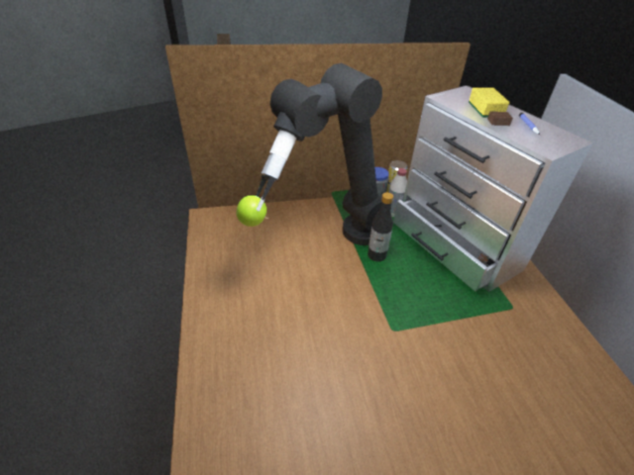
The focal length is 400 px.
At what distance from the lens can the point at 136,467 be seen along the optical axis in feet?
5.025

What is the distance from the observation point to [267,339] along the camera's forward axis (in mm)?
1015

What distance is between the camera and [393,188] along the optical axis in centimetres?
134.0

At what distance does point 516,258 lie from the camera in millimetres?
1120

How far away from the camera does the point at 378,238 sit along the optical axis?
3.857 ft

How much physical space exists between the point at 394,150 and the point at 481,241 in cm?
76.6

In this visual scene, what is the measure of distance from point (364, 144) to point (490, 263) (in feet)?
1.797

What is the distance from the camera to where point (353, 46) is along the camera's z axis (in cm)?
141.9

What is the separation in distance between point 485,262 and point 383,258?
31.4 cm

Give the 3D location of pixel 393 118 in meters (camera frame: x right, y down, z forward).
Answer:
(0.318, -0.493, 1.639)

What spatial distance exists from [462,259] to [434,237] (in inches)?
4.44

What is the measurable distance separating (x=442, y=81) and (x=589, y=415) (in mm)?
1237

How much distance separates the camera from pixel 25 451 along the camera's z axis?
156.6 cm

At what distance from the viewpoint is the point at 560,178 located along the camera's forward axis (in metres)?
0.949

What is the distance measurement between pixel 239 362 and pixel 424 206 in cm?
72.1

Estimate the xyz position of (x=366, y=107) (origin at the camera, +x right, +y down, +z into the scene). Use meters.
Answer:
(0.116, -0.307, 0.936)

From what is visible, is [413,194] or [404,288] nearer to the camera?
[404,288]

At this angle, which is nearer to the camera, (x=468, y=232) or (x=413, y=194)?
(x=468, y=232)

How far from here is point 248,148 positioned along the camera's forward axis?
1.611 meters

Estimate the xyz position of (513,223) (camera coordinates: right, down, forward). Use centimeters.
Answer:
(49.9, -3.6, 99.7)
